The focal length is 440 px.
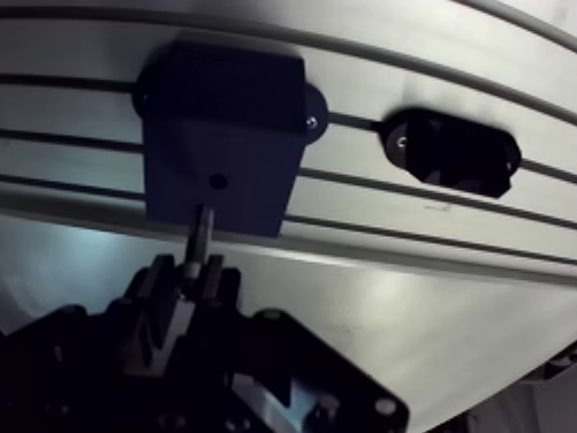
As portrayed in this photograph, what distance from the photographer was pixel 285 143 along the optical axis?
0.645 ft

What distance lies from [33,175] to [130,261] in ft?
0.375

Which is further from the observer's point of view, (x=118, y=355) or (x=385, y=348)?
(x=385, y=348)

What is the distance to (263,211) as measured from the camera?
23.0 centimetres

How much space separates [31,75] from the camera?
9.62 inches

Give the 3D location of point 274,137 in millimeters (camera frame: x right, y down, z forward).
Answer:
(-6, -35, 194)

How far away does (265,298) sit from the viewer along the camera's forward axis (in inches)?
16.30

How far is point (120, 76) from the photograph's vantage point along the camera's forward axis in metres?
0.243

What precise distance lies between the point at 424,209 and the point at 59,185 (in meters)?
0.290

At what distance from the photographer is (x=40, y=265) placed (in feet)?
1.248

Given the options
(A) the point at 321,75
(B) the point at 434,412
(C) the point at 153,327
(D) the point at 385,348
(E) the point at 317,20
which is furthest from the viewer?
(B) the point at 434,412

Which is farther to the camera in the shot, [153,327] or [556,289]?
[556,289]

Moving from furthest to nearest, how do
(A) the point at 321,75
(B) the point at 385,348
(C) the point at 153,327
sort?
(B) the point at 385,348 > (A) the point at 321,75 > (C) the point at 153,327

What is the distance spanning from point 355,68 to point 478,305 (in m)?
0.301

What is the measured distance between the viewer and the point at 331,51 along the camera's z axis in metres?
0.234

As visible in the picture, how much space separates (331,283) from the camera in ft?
1.285

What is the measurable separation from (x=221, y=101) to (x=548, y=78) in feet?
0.663

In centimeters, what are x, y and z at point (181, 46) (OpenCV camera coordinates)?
(-5.7, -9.3, 22.3)

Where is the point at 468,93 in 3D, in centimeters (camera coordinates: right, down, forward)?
(11.2, -7.6, 25.0)

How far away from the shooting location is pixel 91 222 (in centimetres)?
33.4

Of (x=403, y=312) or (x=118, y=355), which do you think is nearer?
(x=118, y=355)

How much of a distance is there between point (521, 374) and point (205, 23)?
0.654 metres

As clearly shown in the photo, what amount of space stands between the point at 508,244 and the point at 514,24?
0.215 m
